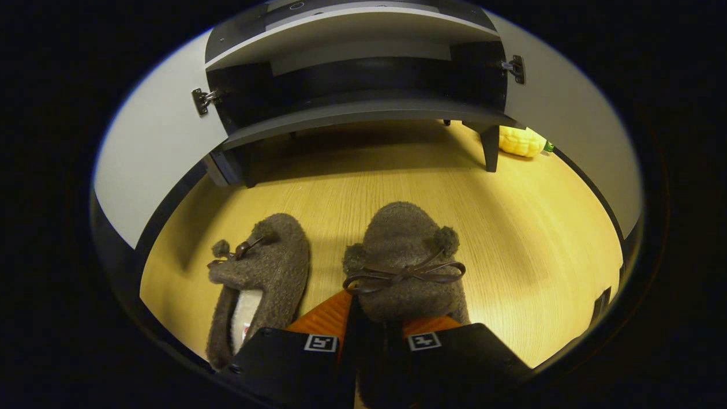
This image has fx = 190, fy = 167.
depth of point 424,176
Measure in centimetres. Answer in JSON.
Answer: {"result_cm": 28.2}
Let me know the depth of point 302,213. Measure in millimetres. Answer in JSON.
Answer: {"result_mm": 255}
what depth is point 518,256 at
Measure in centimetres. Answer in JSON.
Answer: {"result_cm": 15.5}
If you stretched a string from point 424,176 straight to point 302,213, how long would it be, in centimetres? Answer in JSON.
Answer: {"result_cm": 19.9}
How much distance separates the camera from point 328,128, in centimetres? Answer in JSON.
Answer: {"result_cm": 50.8}
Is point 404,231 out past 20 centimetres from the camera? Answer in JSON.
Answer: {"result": false}
